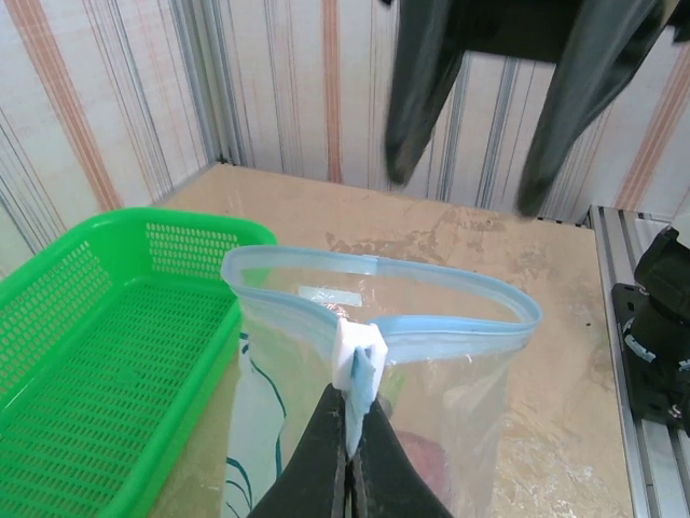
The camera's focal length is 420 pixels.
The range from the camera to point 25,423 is 41.2 cm.
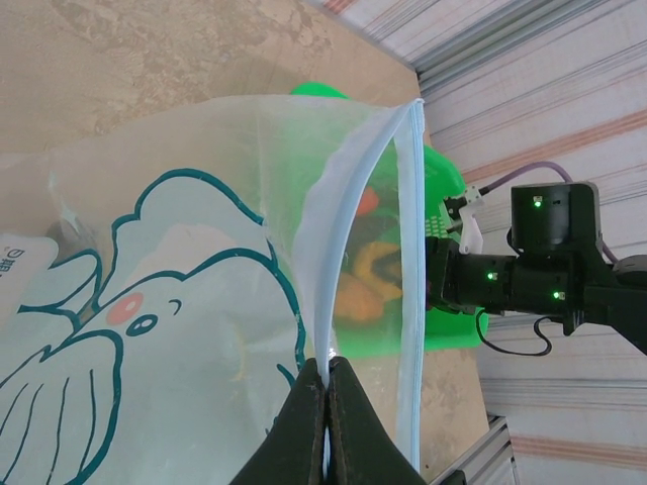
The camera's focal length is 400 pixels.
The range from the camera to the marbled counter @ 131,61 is 35.5 cm.
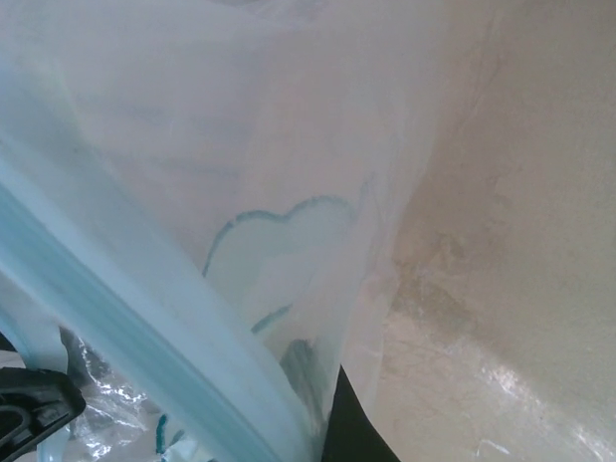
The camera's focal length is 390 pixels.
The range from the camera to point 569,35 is 23.8 cm.
